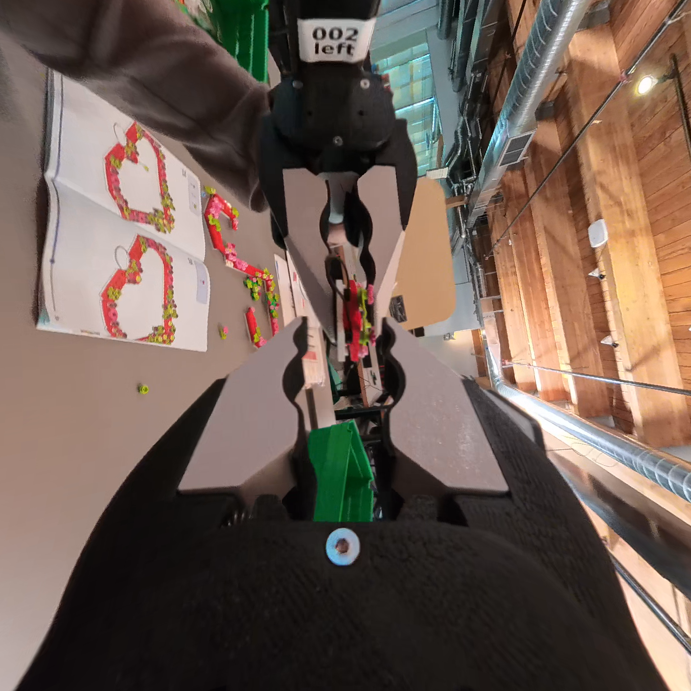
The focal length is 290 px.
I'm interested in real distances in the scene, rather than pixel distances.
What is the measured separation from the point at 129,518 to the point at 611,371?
202.56 inches

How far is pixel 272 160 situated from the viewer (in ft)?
0.548

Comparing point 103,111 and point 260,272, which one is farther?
point 260,272

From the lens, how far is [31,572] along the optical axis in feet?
0.609

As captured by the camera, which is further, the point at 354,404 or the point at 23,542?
the point at 354,404

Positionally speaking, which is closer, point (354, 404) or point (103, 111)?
point (103, 111)

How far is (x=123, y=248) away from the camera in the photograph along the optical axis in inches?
10.94

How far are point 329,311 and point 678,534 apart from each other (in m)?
3.616

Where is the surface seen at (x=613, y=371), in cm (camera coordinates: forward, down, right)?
(375.4, 33.8, 347.0)

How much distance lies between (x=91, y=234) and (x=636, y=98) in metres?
4.546

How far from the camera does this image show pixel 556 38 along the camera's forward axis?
2.607 m

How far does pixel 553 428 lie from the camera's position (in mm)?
4301

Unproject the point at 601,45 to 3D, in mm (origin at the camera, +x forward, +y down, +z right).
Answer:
(2974, -3077, 2631)

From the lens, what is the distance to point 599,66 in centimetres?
297.6

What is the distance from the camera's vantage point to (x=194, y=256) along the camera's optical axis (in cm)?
37.6

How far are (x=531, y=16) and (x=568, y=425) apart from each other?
5.702 meters

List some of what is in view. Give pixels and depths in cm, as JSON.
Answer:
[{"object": "open instruction booklet", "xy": [123, 224], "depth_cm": 28.3}, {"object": "grey table", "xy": [75, 411], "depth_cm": 22.2}, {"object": "grey sleeve", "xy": [168, 75], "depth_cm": 19.6}]

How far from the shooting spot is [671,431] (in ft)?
9.194
